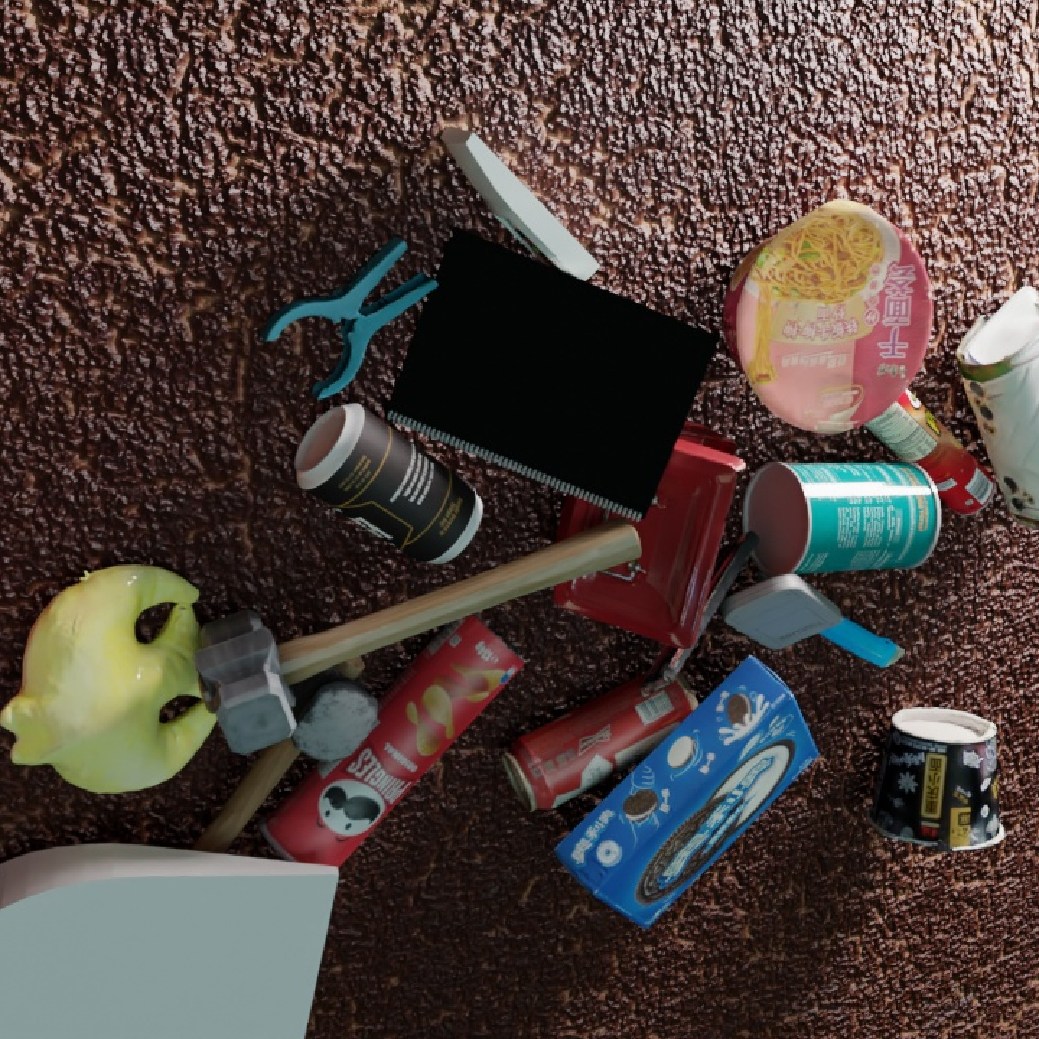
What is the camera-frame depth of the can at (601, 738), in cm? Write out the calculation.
Opposite edges: (511, 785), (694, 693)
True size across the view ≈ 17.7 cm
Size in the image = √((694 − 511)² + (785 − 693)²) = 205 px
Focal length ≈ 1320 px
Depth = focal length × true size ÷ size in the image = 1320 × 17.7 ÷ 205 = 114.0 cm
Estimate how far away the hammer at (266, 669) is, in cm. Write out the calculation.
Opposite edges: (204, 698), (640, 551)
True size across the view ≈ 32.9 cm
Size in the image = √((640 − 204)² + (698 − 551)²) = 460 px
Depth = focal length × true size ÷ size in the image = 1320 × 32.9 ÷ 460 = 94.4 cm
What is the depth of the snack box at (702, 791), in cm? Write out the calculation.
Opposite edges: (793, 694), (595, 896)
True size across the view ≈ 25.2 cm
Size in the image = √((793 − 595)² + (896 − 694)²) = 283 px
Depth = focal length × true size ÷ size in the image = 1320 × 25.2 ÷ 283 = 117.5 cm
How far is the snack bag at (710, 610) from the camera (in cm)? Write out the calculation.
Opposite edges: (757, 536), (648, 695)
True size across the view ≈ 16.3 cm
Size in the image = √((757 − 648)² + (695 − 536)²) = 193 px
Depth = focal length × true size ÷ size in the image = 1320 × 16.3 ÷ 193 = 111.5 cm
